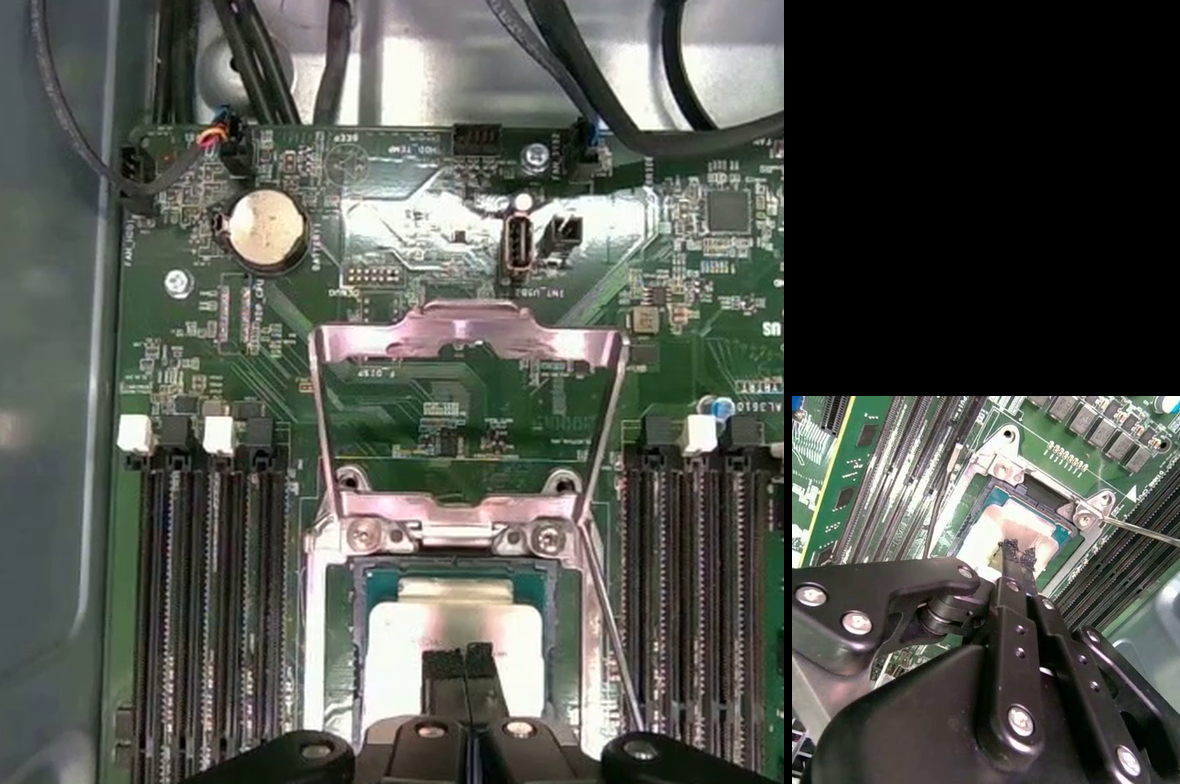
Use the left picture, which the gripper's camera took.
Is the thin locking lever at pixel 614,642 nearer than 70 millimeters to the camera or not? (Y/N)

N

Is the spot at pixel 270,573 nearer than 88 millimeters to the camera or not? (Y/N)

N

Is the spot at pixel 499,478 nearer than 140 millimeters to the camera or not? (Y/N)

N

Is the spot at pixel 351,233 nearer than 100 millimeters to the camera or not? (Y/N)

N

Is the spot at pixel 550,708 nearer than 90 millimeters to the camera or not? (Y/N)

N

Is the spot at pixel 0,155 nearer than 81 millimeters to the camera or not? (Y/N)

N

